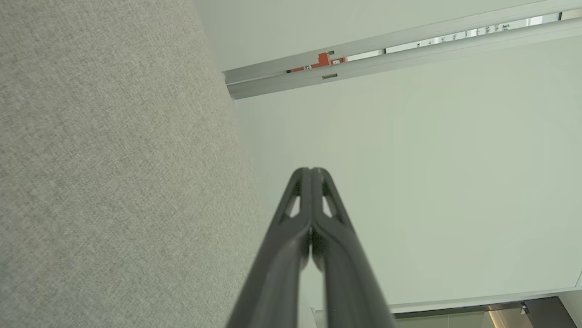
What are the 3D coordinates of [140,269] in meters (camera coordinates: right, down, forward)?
(-0.101, 0.070, 0.208)

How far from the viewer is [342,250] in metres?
0.071

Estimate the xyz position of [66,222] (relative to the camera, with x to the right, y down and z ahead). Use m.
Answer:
(-0.119, 0.031, 0.165)

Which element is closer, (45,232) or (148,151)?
(45,232)

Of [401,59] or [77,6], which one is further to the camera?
[401,59]

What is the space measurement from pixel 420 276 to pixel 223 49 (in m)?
0.965

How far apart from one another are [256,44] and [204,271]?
1.836 ft

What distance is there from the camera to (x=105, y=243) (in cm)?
18.6

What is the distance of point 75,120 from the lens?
17.7 centimetres

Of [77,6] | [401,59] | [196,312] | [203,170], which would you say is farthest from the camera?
[401,59]

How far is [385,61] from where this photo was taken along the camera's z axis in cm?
69.1

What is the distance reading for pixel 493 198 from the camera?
859 mm

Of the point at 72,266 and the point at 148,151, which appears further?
the point at 148,151

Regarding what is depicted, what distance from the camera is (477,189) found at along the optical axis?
2.783 feet

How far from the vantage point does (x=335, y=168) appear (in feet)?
2.807

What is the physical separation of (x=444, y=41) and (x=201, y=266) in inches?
26.21

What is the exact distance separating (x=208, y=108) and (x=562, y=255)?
3.928ft

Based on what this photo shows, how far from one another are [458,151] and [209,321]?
2.455ft

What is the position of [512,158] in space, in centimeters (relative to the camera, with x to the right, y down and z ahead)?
(58.2, -1.3, 78.5)

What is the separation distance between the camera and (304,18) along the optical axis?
0.660 metres

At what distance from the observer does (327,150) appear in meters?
0.832

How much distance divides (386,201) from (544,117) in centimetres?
44.1

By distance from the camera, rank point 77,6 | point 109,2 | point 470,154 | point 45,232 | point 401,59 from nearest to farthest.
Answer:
point 45,232
point 77,6
point 109,2
point 401,59
point 470,154
